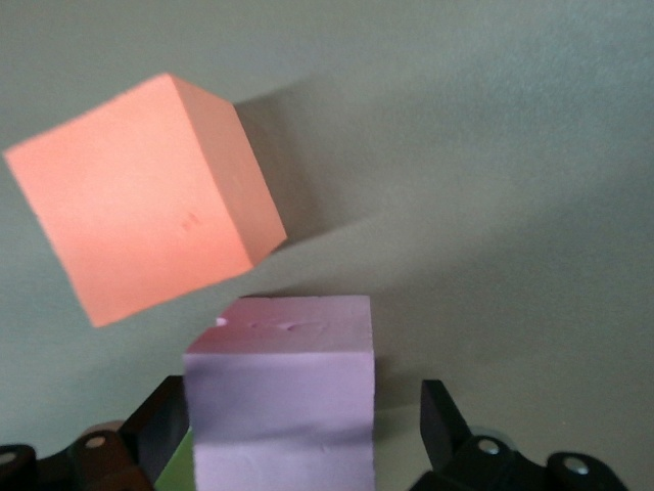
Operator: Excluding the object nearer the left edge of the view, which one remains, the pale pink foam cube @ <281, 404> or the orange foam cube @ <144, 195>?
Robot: the pale pink foam cube
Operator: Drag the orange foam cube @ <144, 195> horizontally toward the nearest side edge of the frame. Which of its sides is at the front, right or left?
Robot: left
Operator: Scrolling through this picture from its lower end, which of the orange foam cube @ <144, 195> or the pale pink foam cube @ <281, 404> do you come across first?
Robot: the pale pink foam cube
